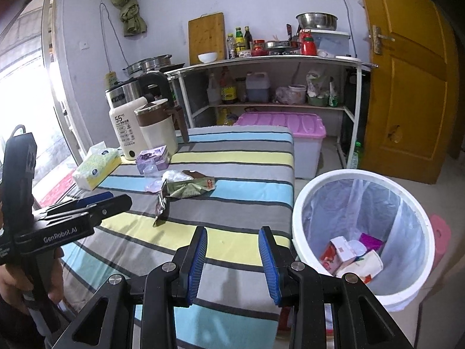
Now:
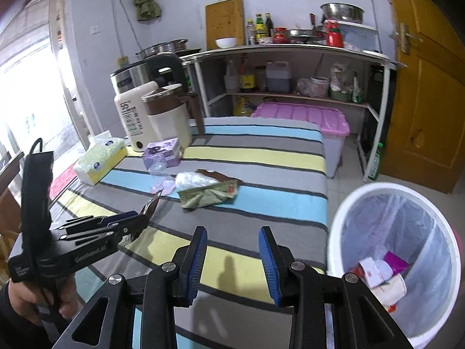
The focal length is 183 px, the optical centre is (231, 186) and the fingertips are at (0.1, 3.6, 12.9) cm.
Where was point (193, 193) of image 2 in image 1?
[178, 186]
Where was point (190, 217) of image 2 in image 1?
[174, 205]
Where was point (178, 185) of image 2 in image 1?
[165, 181]
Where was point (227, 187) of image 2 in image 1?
[206, 182]
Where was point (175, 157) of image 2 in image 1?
[164, 162]
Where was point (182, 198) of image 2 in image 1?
[169, 189]
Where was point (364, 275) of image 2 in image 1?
[336, 251]
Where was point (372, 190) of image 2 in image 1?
[333, 175]
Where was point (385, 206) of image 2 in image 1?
[350, 190]
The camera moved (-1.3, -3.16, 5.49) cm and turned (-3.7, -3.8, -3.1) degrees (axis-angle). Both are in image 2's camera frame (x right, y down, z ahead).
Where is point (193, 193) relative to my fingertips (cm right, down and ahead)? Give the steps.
Same point in image 1: (178, 186)
Lens distortion: small
Corrected for the turn = (178, 186) rotated by (3.7, 3.8, 3.1) degrees = (191, 172)
Parallax in y = 172 − 193 = -21 px
Pixels from centre = 172 − 186 = -14 px
Depth = (focal length × move down − pixels from centre × move ahead) ÷ parallax = (183 × (-3.16) − (-14) × 5.49) ÷ (-21) = (-578.28 − (-76.86)) ÷ (-21) = -501.42 ÷ (-21) = 23.9 cm
Right of the camera = (x − centre x) × depth ÷ focal length = (193 − 231) × 23.9 ÷ 183 = -5.0 cm
Down from the camera = (y − centre y) × depth ÷ focal length = (193 − 186) × 23.9 ÷ 183 = 0.9 cm
From the fingertips = (right, down, depth) − fingertips = (-5.0, 0.9, 23.9) − (0.1, 3.6, 12.9) = (-5.1, -2.7, 11.0) cm
Between the fingers? no
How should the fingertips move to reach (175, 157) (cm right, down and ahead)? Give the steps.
Same point in image 1: (164, 162)
Lens distortion: too large to triangulate
Depth by eye ≈ 32.7 cm
Right of the camera ≈ -10.4 cm
Down from the camera ≈ -5.4 cm
From the fingertips = (right, down, depth) − fingertips = (-10.4, -5.4, 32.7) − (0.1, 3.6, 12.9) = (-10.5, -9.0, 19.8) cm
Between the fingers? no
